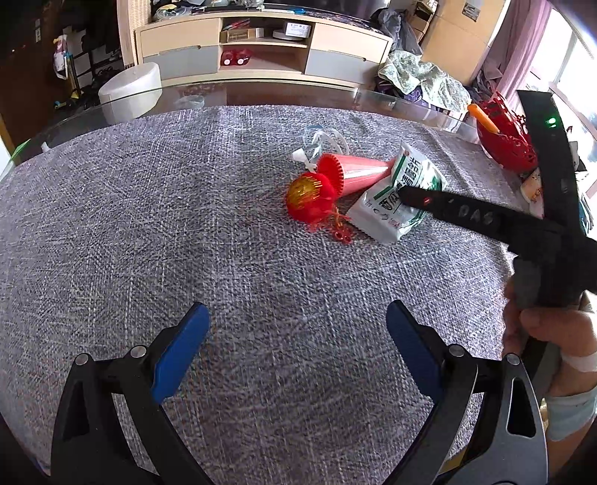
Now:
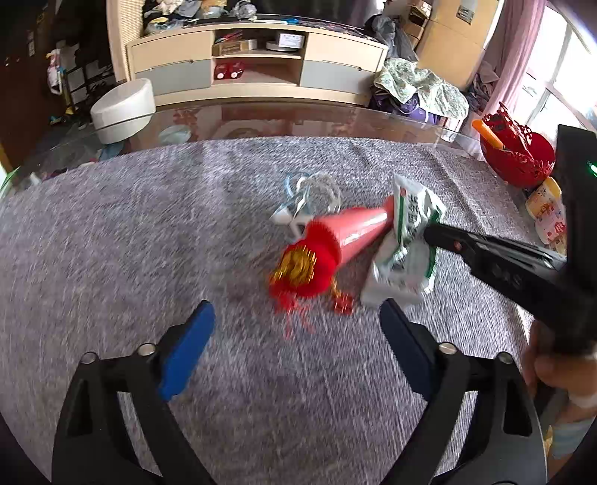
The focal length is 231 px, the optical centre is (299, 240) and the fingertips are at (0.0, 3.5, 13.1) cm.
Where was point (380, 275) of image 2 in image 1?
[369, 202]
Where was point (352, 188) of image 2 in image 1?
[351, 148]
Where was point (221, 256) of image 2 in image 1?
[233, 190]
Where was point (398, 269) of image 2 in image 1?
[387, 206]
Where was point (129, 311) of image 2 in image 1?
[142, 236]
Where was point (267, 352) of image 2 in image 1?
[271, 271]
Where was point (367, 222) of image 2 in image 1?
[369, 167]
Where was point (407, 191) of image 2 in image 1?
[410, 154]
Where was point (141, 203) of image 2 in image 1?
[160, 152]
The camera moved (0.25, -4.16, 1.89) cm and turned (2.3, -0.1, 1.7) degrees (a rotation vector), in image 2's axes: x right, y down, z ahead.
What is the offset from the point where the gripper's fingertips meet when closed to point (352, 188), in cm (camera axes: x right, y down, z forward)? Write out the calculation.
In image 1: (351, 148)
Lens distortion: too large to triangulate
Estimated depth ~ 21.6 cm
Right of the camera ~ 5.2 cm
Down from the camera ~ -5.1 cm
From the fingertips = (right, down, depth) - fingertips = (5.2, -5.1, 21.6) - (0.0, 3.5, 13.1) = (5.2, -8.6, 8.5) cm
Between the fingers? no
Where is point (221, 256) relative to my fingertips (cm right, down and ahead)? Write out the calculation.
In image 1: (233, 190)
Lens distortion: small
Without the rotation = (233, 190) rotated by (-2.3, 0.1, -1.7) degrees = (233, 202)
Parallax in y = 202 - 256 = -54 px
Pixels from centre = 202 - 240 = -38 px
Depth = (focal length * move down - pixels from centre * move ahead) / parallax = (231 * (-4.16) - (-38) * 1.89) / (-54) = (-960.96 - (-71.82)) / (-54) = -889.14 / (-54) = 16.5 cm
Right of the camera ~ -5.8 cm
Down from the camera ~ 1.2 cm
From the fingertips = (right, down, depth) - fingertips = (-5.8, 1.2, 16.5) - (0.0, 3.5, 13.1) = (-5.8, -2.3, 3.4) cm
Between the fingers? no
